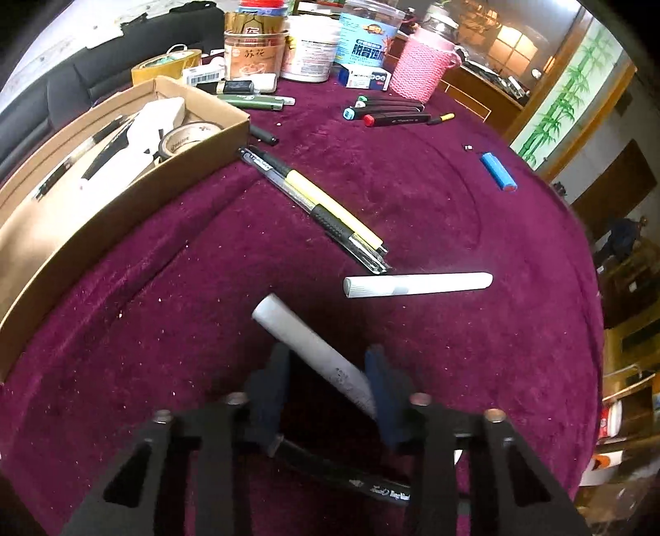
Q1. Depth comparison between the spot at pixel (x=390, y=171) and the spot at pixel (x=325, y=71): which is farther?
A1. Of the spot at pixel (x=390, y=171) and the spot at pixel (x=325, y=71), the one sitting further away is the spot at pixel (x=325, y=71).

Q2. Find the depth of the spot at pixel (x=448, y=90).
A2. The scene depth at the spot at pixel (x=448, y=90) is 0.725 metres.

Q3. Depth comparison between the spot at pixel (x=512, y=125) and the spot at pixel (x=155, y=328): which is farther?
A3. Of the two, the spot at pixel (x=512, y=125) and the spot at pixel (x=155, y=328), the farther is the spot at pixel (x=512, y=125).

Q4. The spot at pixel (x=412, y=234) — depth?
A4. The distance between the lens and the spot at pixel (x=412, y=234) is 0.186 metres.

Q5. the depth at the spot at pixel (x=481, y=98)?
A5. The estimated depth of the spot at pixel (x=481, y=98) from the camera is 0.673 metres.

